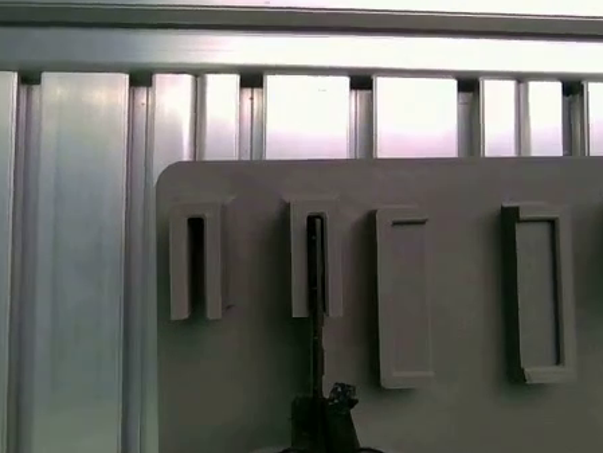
1. The point at x=386, y=223 is how far from the ram at x=316, y=311?
3.7cm
2. the depth at the point at x=386, y=223?
17.8cm
3. Say the depth of the holder at x=404, y=323.
17.6cm
4. Next, the distance between the point at x=177, y=292 and the holder at x=404, y=323.
7.4cm
5. Tell me the distance between the point at x=335, y=300 and the point at x=126, y=242.
7.5cm
6. From the camera, how far is the ram at x=316, y=311?
17.0cm
